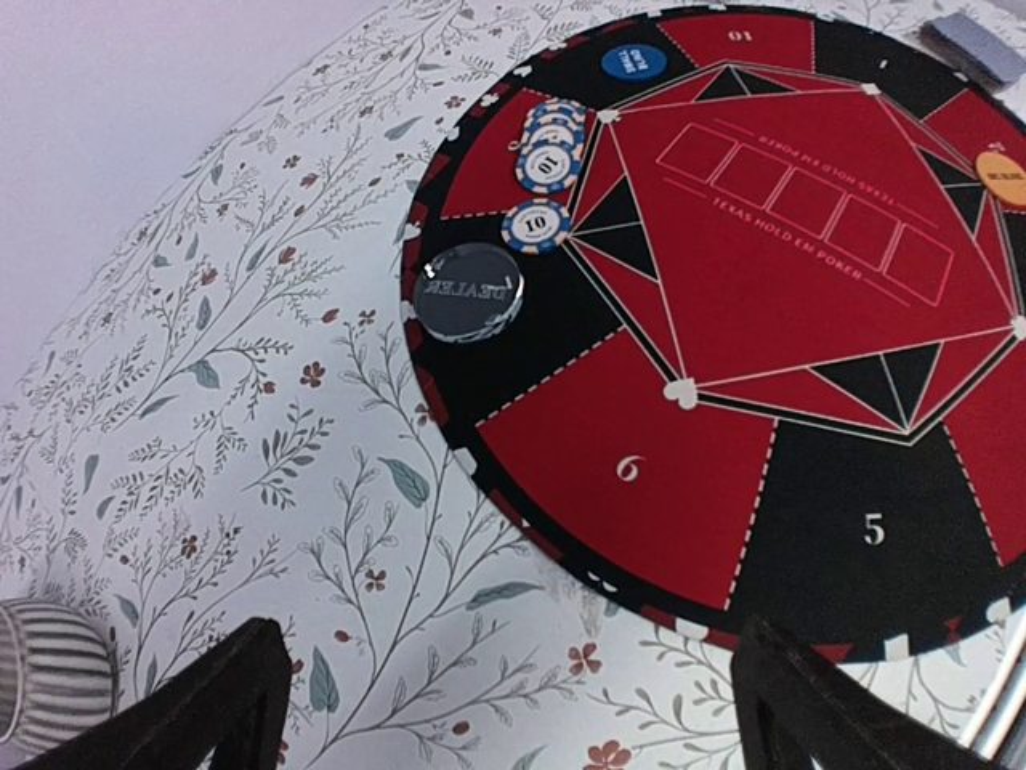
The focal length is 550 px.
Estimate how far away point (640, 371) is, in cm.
25.3
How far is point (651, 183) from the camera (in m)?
0.30
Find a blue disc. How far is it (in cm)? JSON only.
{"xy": [629, 63], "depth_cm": 35.3}
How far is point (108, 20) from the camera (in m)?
0.31
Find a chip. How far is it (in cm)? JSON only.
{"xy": [536, 225], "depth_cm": 30.3}
